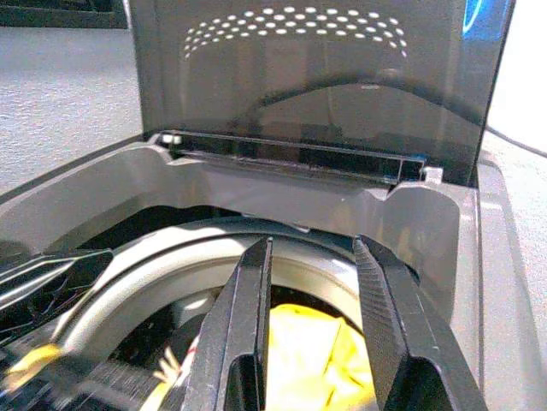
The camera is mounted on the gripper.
- Roughly how far is the yellow garment located at (299, 343) from the surface at (53, 109) in the actual scene?
- 0.489 m
- Roughly how far is the surface at (226, 297) from the surface at (92, 324) in the actual scene?
- 0.420 m
- Roughly how far is the surface at (185, 92) from the surface at (120, 97) in the actual scene?
- 0.237 m
